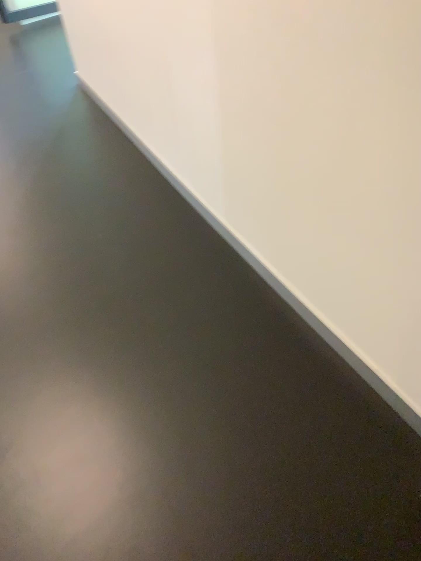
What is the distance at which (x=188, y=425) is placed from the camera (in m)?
1.46

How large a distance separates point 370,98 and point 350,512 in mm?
1037

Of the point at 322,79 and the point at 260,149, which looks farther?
the point at 260,149

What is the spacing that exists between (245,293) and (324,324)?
0.36 metres

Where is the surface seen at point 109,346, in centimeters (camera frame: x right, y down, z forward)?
(-38, 25, 172)

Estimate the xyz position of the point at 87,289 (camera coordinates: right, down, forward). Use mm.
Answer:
(-520, 43, 1956)

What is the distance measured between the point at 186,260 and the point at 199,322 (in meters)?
0.36

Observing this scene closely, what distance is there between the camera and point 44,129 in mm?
3096

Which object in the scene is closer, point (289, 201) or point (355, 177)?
point (355, 177)

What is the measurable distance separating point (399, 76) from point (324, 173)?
0.37 meters

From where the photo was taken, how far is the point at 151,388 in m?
1.58

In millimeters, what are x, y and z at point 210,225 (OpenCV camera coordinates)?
(-4, -249, 2174)

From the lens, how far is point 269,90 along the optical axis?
4.42 ft

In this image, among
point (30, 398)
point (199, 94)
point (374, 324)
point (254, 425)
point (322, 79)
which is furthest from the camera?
point (199, 94)

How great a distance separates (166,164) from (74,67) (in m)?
1.86

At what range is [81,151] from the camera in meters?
2.83

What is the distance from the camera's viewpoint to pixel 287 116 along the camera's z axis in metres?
1.32

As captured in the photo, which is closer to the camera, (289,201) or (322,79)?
(322,79)

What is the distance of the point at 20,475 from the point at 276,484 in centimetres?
76

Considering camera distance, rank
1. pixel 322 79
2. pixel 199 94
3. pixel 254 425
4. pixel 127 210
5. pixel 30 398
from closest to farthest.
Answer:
pixel 322 79 → pixel 254 425 → pixel 30 398 → pixel 199 94 → pixel 127 210

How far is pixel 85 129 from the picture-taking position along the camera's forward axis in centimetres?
304

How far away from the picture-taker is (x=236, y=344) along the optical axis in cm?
167

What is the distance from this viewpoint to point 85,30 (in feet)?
9.62
